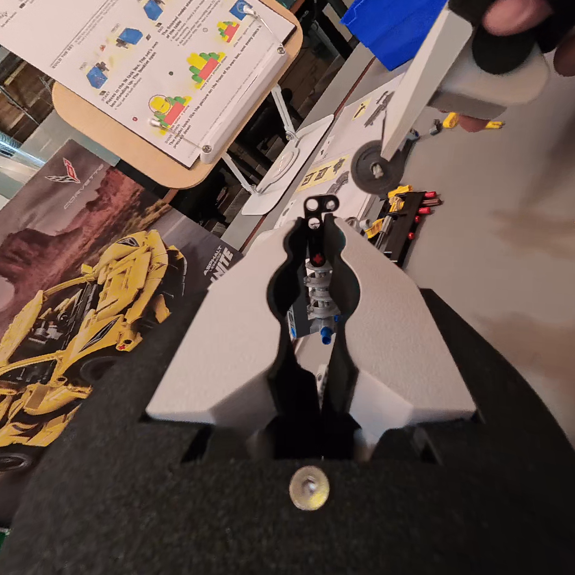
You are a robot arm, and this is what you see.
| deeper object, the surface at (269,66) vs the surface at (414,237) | the surface at (269,66) |
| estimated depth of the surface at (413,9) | 365 mm |
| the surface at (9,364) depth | 378 mm |
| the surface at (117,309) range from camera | 428 mm |
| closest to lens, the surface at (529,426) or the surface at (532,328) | the surface at (529,426) |
